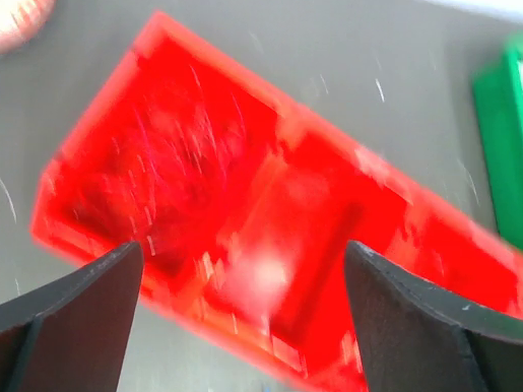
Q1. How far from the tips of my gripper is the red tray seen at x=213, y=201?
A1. roughly 19.3 cm

